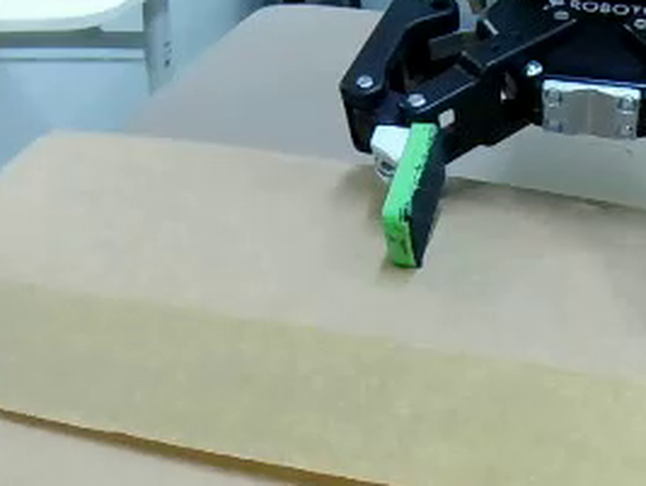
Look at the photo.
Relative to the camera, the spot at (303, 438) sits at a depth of 17.4 cm.
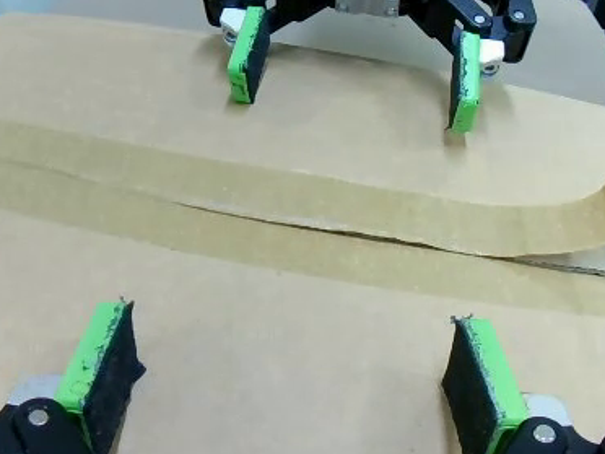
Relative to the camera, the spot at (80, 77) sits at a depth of 25.1 cm.
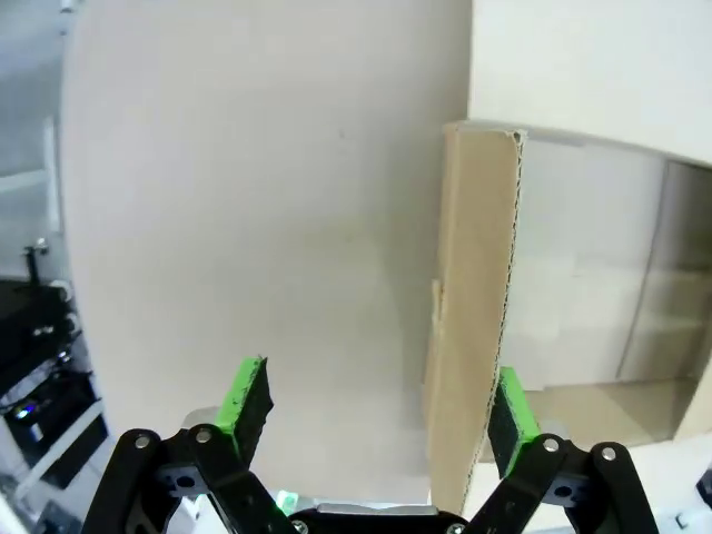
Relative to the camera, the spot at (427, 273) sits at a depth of 31.5 cm.
